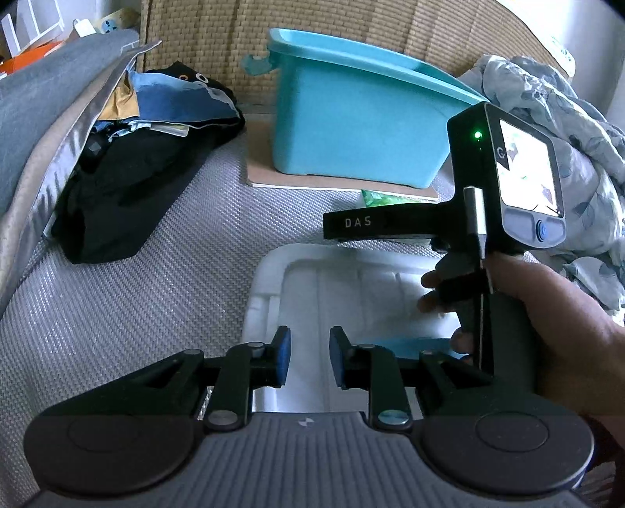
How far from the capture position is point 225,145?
353 mm

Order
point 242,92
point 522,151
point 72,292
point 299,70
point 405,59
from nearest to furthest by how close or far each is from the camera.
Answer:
point 522,151 < point 72,292 < point 299,70 < point 405,59 < point 242,92

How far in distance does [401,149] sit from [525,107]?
0.26 metres

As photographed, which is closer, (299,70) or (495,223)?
(495,223)

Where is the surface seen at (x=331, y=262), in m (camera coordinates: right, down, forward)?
(0.017, 0.000, 0.223)

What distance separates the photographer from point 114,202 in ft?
0.65

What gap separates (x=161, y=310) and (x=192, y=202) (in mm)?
123

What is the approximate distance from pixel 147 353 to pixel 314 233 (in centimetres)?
17.5

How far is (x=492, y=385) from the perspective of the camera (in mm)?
64

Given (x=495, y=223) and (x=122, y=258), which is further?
(x=122, y=258)

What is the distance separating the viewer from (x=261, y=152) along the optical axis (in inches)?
13.59

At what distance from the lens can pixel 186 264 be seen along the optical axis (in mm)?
217

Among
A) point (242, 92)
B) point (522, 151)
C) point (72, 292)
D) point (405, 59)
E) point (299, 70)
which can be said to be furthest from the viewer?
point (242, 92)

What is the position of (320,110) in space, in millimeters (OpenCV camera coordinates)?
(11, -148, 258)

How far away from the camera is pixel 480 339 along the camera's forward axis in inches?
4.31

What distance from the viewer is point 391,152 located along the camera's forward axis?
12.19 inches

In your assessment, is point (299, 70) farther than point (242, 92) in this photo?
No

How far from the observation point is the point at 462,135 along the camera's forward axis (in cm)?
13.0

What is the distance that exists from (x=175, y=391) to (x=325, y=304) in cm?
14.5

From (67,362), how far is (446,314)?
0.936 ft

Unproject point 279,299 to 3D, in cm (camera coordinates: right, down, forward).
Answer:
(-2.0, 2.5, 19.2)

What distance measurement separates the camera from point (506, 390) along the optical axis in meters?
0.06

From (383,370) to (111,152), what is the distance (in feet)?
1.02
